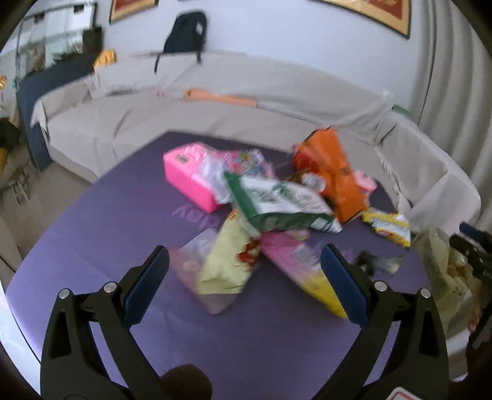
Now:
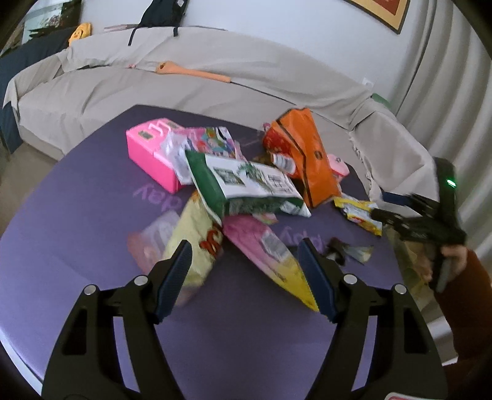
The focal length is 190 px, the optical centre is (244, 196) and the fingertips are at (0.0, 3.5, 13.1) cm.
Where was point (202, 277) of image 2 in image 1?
[239, 287]
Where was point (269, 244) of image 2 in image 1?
[301, 258]
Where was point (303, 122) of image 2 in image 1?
[330, 141]
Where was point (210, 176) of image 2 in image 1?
[246, 195]
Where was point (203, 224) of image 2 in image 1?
[240, 240]
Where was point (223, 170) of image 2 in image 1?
[258, 190]
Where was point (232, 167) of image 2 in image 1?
[267, 187]
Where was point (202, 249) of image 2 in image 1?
[240, 262]
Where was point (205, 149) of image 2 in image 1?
[240, 171]
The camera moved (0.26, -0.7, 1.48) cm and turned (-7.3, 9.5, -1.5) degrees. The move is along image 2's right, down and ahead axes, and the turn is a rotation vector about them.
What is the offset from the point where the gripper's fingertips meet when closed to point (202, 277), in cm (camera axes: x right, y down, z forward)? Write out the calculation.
In image 1: (239, 287)
Lens distortion: small
With the camera's turn undone = (239, 287) rotated by (7.3, -9.5, 1.5) degrees = (206, 260)
Shift in y = 260 - 277 = -17 px
Pixels from centre = 260 - 196 = 64 px
Depth = (focal length * move down - pixels from centre * move ahead) / shift = (190 * (-0.7) - 64 * 1.48) / (-17) = (-133 - 94.72) / (-17) = -227.72 / (-17) = 13.4 cm
Right of the camera ≈ -3.2 cm
Down from the camera ≈ 6.2 cm
Offset = (right, down, depth) - fingertips = (-3.2, 6.2, 13.4) - (0.0, 3.5, 13.1) = (-3.2, 2.7, 0.3) cm
Between the fingers? no
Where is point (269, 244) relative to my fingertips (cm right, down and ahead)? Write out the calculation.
In image 1: (301, 258)
Lens distortion: too large to triangulate
Depth ≈ 16.3 cm
Right of the camera ≈ 2.2 cm
Down from the camera ≈ 4.3 cm
Offset = (right, down, depth) - fingertips = (2.2, 4.3, 16.3) - (0.0, 3.5, 13.1) = (2.2, 0.8, 3.2) cm
Between the fingers? no
